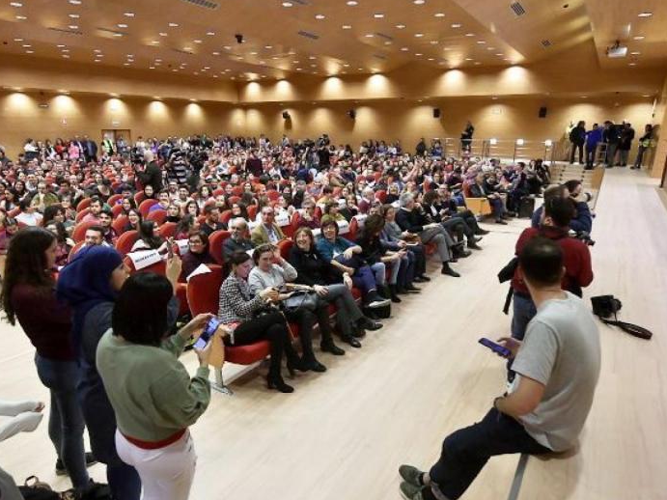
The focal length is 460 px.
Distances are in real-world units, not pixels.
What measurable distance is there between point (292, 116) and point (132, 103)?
9127mm

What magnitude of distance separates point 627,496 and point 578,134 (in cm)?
1764

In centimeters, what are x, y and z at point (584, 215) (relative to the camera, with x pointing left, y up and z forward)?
(-292, 40, 535)

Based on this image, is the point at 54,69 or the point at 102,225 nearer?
the point at 102,225

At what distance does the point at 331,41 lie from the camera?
15264mm

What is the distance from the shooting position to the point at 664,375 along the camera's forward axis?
3523 mm

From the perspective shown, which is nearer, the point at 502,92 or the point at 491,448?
the point at 491,448

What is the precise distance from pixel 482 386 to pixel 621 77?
18.6 m

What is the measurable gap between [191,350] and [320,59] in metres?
17.2

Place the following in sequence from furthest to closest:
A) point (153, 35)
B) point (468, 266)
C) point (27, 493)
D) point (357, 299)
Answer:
point (153, 35), point (468, 266), point (357, 299), point (27, 493)

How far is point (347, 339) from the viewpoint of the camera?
4.42m

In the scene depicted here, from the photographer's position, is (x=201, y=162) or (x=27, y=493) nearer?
(x=27, y=493)

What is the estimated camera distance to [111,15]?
1139cm

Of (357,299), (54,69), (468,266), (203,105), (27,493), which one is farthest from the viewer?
(203,105)

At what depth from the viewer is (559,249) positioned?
1975 millimetres

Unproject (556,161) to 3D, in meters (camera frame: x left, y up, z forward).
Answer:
(-8.96, 3.55, 18.47)

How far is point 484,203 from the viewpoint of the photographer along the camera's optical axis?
9.81 metres

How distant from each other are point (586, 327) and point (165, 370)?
5.54ft

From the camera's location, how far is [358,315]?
451cm

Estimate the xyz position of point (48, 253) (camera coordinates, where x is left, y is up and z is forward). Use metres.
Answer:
(1.36, -0.02, 2.16)

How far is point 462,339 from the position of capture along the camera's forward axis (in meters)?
4.50

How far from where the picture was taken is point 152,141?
23.9m

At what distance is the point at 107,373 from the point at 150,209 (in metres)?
5.94
